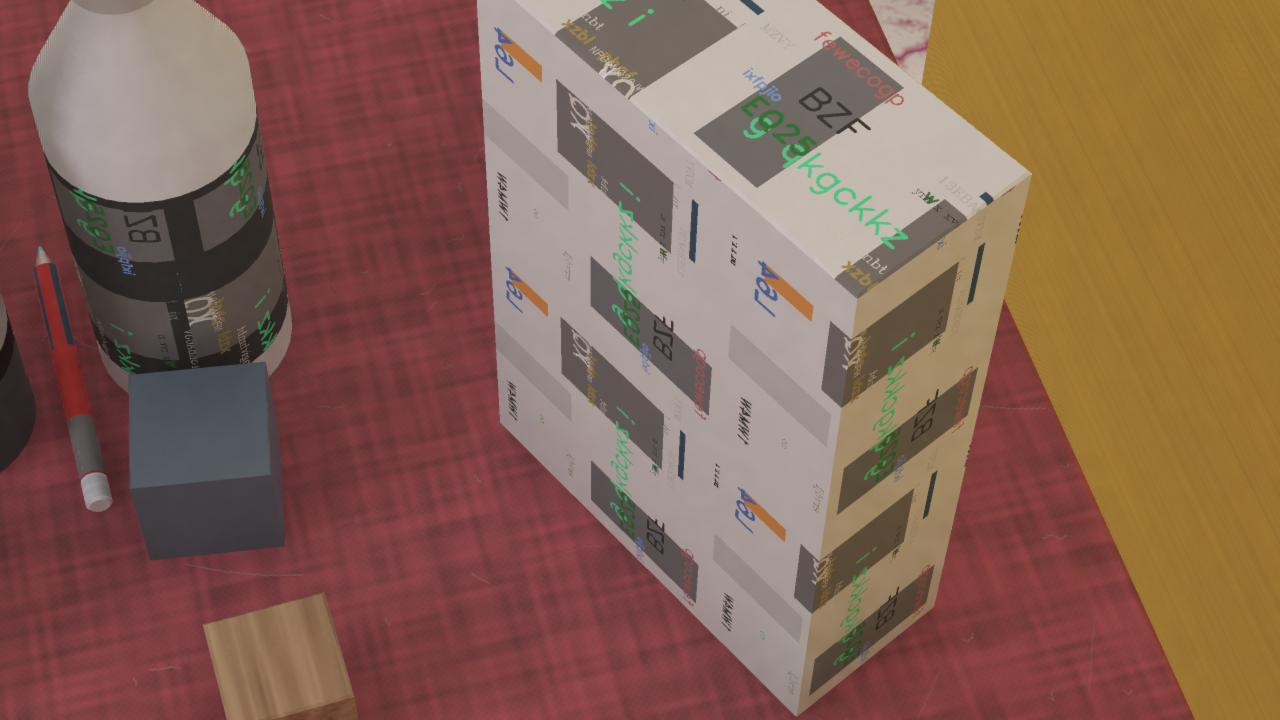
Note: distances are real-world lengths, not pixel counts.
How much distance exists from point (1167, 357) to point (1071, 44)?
0.18 metres

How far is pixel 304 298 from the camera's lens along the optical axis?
865 mm

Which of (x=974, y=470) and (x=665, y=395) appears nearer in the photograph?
(x=665, y=395)

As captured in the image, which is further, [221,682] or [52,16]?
[52,16]

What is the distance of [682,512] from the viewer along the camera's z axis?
751 millimetres

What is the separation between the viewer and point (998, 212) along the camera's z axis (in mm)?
618

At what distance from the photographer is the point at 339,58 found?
3.059 ft

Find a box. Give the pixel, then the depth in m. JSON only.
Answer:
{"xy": [745, 306], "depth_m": 0.641}

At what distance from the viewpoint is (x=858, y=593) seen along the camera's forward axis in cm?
73.4

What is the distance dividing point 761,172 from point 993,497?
243 millimetres

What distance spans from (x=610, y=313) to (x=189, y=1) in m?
0.16

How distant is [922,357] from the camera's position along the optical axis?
646mm

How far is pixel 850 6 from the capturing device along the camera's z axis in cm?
95.3

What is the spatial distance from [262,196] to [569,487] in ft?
0.46

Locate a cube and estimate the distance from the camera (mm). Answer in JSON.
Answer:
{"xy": [205, 461], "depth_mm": 771}

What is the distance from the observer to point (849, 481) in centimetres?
66.8

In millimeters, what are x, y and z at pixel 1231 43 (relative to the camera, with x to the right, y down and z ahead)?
(278, -149, 1141)

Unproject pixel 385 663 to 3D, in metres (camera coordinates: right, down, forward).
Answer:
(-0.082, 0.097, 0.780)

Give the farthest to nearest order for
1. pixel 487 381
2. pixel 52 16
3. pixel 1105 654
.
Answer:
pixel 52 16, pixel 487 381, pixel 1105 654
